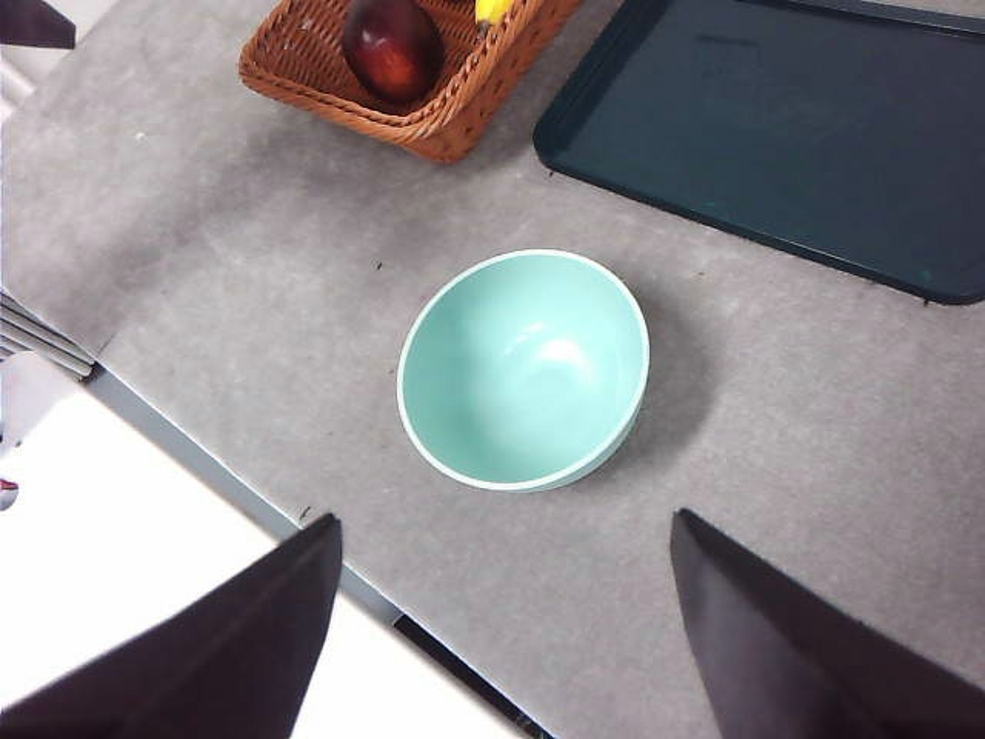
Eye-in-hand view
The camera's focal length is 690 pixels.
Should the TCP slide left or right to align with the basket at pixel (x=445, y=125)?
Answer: left
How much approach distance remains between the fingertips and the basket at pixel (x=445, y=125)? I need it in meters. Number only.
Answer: 0.314
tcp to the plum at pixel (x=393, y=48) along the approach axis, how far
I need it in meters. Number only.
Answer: 0.377
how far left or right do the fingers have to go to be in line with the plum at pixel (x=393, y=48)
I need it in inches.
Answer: 2.8 to the left
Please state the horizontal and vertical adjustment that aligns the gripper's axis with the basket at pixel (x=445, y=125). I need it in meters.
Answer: 0.034 to the left, then 0.058 up
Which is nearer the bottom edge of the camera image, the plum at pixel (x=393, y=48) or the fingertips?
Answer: the fingertips
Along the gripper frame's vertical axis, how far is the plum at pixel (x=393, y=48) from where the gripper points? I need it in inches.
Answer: 4.0 up
